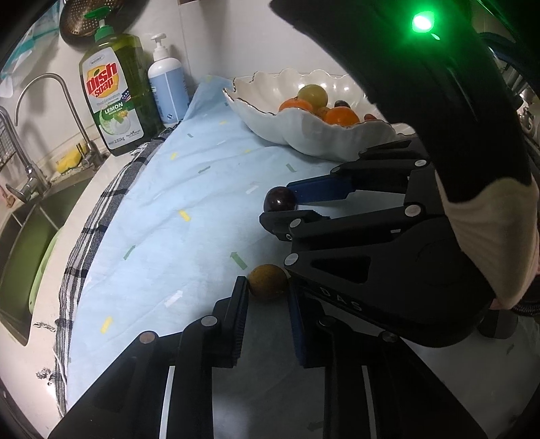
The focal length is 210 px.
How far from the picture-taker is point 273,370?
9.5 cm

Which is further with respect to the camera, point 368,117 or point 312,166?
point 368,117

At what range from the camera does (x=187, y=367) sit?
0.050m

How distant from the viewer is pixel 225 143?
24.1cm

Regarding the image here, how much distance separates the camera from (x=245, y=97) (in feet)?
0.807

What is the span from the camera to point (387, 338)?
6.1 cm

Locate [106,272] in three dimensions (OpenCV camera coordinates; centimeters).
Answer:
(-13.6, 3.6, 13.3)

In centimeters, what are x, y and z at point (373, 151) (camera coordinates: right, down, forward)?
(7.2, -5.3, 12.2)

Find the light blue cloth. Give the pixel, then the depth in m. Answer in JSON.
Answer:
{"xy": [189, 209], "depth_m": 0.171}

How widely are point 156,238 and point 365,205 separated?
179mm

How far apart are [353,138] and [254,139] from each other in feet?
0.444

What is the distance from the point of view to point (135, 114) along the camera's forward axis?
0.802 feet

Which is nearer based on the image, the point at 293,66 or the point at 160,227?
the point at 160,227

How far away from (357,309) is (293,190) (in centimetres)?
11.1

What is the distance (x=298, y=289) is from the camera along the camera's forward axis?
10.2 centimetres

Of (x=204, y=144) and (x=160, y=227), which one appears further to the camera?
(x=204, y=144)

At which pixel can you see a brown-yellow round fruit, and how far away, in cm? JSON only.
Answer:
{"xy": [268, 282], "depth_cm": 11.1}

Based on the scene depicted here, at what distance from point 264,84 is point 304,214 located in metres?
0.283

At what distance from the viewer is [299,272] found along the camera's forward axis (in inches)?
3.30
